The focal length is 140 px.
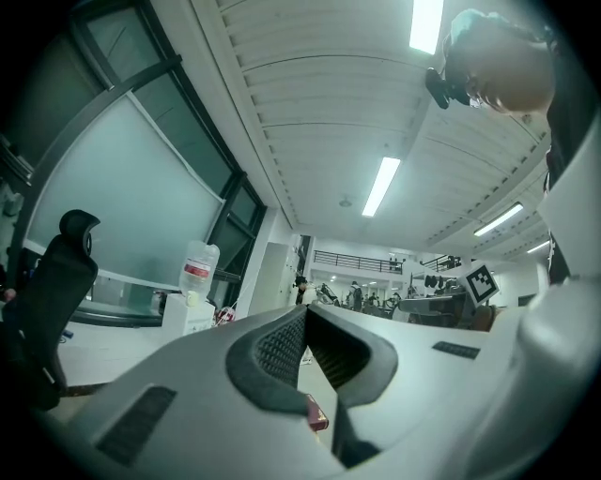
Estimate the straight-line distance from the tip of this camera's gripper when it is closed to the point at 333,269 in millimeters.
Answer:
5405

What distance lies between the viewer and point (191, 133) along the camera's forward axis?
3.608 ft

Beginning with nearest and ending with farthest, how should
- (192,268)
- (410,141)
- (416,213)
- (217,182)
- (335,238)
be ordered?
(192,268) → (410,141) → (217,182) → (416,213) → (335,238)

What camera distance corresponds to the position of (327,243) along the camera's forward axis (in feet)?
18.76

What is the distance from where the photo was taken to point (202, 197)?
1431mm

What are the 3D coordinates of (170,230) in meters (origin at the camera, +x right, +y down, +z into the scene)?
(-1.300, -0.078, 1.108)

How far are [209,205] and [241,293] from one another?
58.42 inches

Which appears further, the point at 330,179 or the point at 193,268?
the point at 330,179

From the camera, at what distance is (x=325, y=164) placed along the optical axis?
1.93 m

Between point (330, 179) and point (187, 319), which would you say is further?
point (330, 179)

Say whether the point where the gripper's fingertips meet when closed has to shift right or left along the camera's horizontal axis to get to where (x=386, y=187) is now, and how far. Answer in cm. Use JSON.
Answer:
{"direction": "right", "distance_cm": 104.7}

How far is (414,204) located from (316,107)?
2237mm

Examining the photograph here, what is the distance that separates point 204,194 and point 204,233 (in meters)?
0.48

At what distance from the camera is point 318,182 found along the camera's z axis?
230.6cm

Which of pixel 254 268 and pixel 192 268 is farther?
pixel 254 268

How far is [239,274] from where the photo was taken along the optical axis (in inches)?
89.56

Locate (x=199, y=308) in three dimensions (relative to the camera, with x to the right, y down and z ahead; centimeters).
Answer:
(-76.3, 53.0, 86.0)

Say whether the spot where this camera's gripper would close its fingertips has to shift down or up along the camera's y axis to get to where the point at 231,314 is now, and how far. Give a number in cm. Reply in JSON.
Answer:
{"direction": "down", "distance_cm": 105.1}

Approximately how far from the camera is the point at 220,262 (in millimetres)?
2086

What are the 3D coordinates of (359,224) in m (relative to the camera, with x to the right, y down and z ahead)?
(1.352, -0.322, 3.233)

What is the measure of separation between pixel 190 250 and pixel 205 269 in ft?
0.63

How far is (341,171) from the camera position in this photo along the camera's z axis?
1975mm

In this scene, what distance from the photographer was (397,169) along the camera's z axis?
1.29 metres

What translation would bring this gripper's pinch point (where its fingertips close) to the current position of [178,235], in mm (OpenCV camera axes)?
(-1291, -77, 1100)

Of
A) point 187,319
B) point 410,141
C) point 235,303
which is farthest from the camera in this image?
point 235,303

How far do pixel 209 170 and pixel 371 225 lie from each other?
326.9 cm

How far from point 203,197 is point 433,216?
3.83 meters
